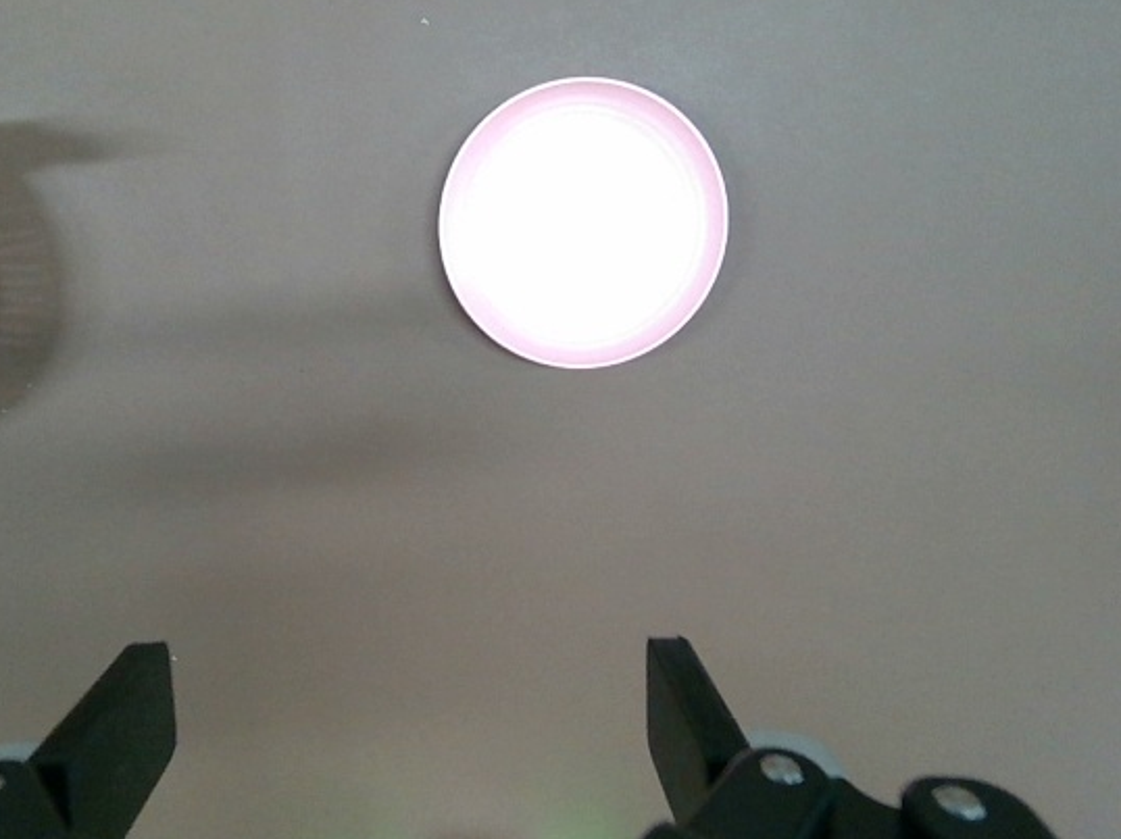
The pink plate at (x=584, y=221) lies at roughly 56 centimeters from the camera.
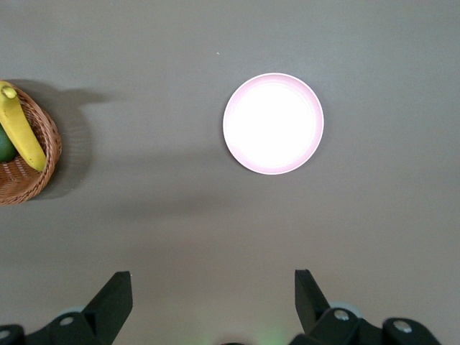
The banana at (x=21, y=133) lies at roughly 51 centimeters from the camera.
